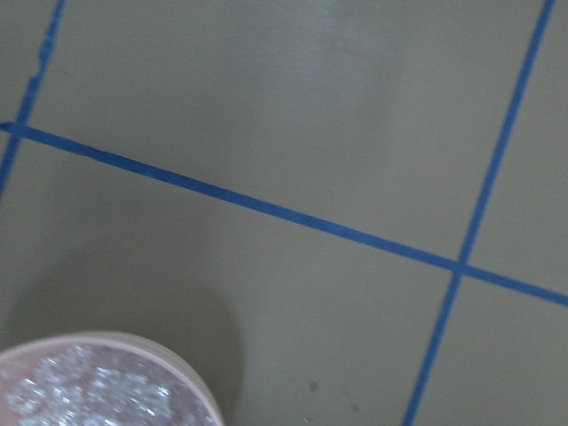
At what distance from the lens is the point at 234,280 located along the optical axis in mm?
359

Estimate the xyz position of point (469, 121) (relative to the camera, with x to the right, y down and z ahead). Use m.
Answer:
(0.169, -0.083, 0.376)

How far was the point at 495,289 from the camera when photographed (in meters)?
0.383

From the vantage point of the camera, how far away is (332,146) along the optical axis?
0.364 meters

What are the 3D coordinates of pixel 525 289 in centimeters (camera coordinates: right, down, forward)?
(22.7, 7.4, 38.6)

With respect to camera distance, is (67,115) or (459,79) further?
(459,79)

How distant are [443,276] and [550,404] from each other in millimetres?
167

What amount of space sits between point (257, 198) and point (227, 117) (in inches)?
2.93

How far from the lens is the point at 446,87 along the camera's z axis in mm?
373

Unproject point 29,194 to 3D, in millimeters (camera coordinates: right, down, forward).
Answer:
(-212, -14, 341)

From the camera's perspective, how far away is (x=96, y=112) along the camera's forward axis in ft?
1.129

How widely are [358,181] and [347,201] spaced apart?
2.0 centimetres

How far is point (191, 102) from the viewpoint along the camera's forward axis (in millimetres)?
351

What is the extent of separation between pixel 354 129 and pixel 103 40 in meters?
0.226

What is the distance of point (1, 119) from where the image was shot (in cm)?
33.7

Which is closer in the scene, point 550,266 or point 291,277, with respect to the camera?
point 291,277

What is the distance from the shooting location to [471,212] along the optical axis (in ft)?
1.241

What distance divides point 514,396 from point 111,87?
46.1cm

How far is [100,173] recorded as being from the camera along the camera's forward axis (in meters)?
0.346

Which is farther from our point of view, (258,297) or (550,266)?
(550,266)

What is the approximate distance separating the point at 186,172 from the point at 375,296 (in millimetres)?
201
